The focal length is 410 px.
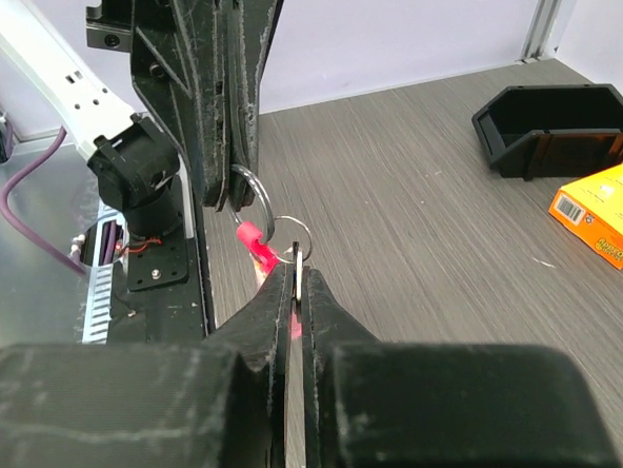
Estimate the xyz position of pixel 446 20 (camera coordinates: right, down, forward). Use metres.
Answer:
(0.249, -0.393, 0.751)

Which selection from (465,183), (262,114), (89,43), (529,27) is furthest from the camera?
(529,27)

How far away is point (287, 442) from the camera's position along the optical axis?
35.8cm

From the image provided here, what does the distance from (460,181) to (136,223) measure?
0.425m

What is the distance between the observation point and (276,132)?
673mm

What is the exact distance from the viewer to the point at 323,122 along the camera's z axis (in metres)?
0.683

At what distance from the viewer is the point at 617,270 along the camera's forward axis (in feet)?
1.487

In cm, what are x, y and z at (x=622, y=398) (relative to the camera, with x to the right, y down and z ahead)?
(27.2, 14.4, 36.4)

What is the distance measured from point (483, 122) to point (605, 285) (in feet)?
0.898

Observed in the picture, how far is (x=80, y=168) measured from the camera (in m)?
0.636

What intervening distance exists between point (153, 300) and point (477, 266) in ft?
1.207

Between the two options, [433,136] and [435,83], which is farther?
[435,83]

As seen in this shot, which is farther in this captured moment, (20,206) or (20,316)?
(20,206)

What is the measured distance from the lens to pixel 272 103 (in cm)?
77.0

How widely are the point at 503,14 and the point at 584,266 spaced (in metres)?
0.553

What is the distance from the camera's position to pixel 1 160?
26.14 inches

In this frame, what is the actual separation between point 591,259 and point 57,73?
0.599 m

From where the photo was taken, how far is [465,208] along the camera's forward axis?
1.741 ft

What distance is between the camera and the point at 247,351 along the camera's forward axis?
0.073 m

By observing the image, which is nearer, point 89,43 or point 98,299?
point 89,43

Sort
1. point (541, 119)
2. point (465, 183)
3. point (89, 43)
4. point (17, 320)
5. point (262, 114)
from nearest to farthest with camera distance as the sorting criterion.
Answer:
point (89, 43), point (17, 320), point (465, 183), point (541, 119), point (262, 114)

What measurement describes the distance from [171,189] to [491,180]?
0.437 metres

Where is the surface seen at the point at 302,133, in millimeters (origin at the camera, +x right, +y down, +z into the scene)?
(-15, -163, 665)
